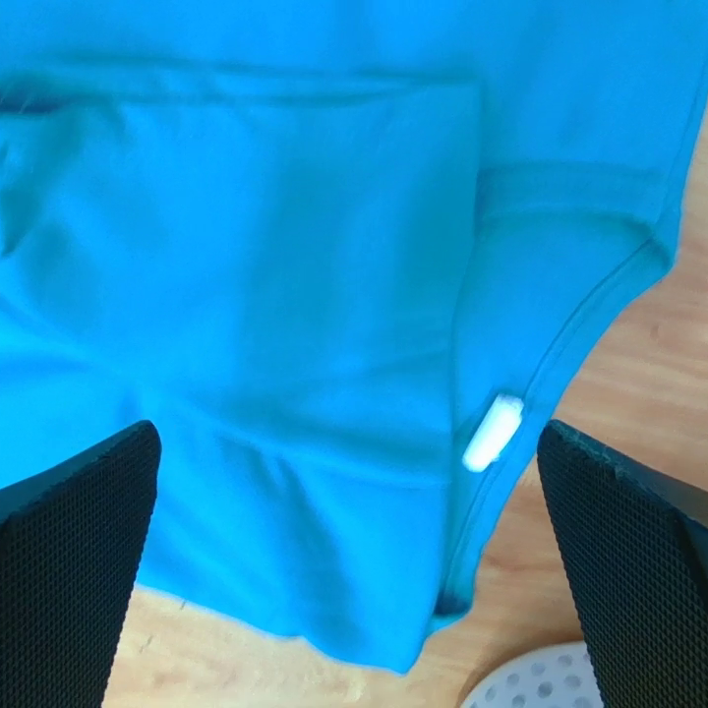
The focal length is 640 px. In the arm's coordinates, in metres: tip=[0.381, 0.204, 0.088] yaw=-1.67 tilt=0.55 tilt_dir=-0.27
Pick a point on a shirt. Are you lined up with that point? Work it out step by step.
Shirt: pixel (221, 265)
Where the gripper would land: (333, 334)
Offset right in the image ≈ -0.036 m
Offset up in the image ≈ 0.025 m
Image right, in the arm's axes = (cos(yaw), sin(yaw)) = (cos(-1.67), sin(-1.67)) = (-0.099, -0.995)
Image up, in the arm's axes = (-sin(yaw), cos(yaw)) = (0.995, -0.099)
Move = offset right · image right + offset up · image up = -0.036 · (-0.099, -0.995) + 0.025 · (0.995, -0.099) = (0.028, 0.033) m
Goal = tip + move = (0.381, 0.204) + (0.028, 0.033) = (0.409, 0.237) m
Length of the move = √(0.028² + 0.033²) = 0.043 m
Lined up (within 0.02 m)? 0.043 ≥ 0.02, so no
